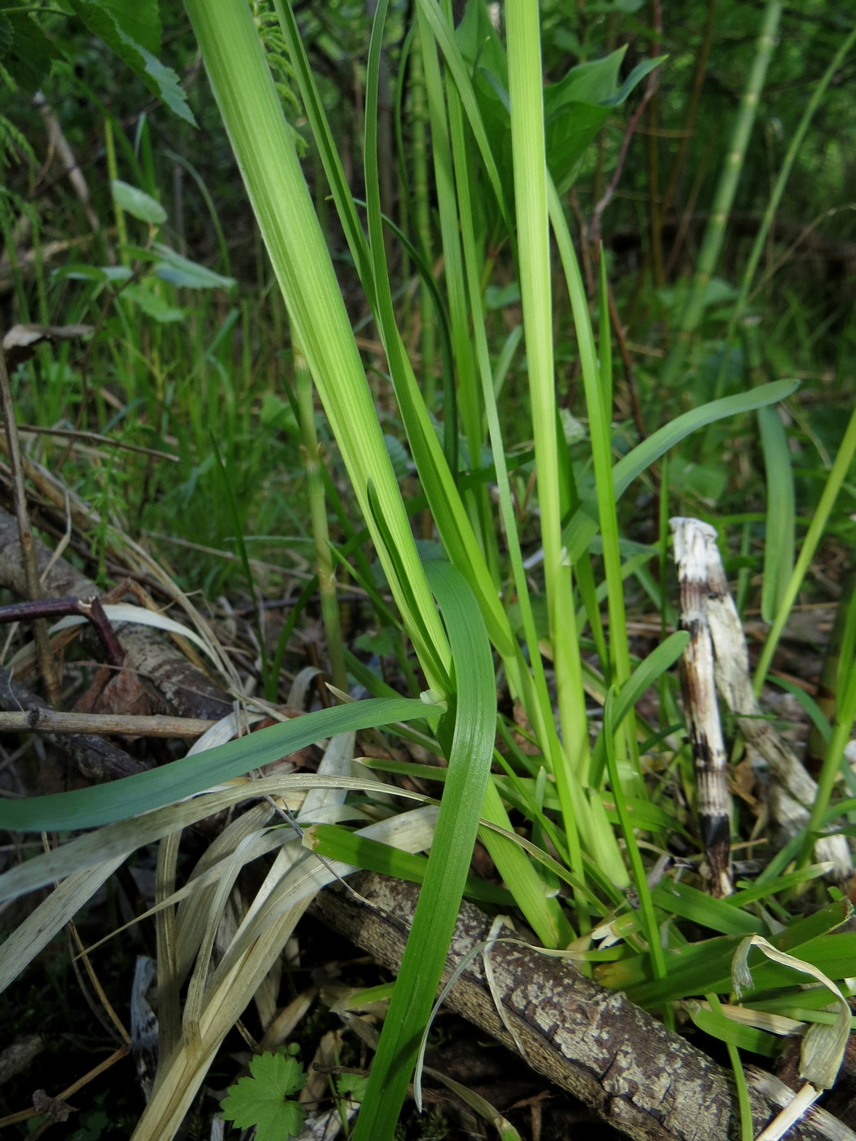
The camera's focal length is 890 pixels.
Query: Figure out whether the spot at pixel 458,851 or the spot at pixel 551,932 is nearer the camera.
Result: The spot at pixel 458,851.
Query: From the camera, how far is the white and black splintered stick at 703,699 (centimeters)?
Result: 31.2 cm.
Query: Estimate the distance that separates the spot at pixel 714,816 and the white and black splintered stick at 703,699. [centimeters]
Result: 3.9 cm.
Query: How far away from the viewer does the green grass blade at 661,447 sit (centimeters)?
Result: 30.1 cm.
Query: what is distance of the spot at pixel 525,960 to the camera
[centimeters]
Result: 26.6 cm.
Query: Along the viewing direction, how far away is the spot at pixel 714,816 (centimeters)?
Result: 30.5 cm.
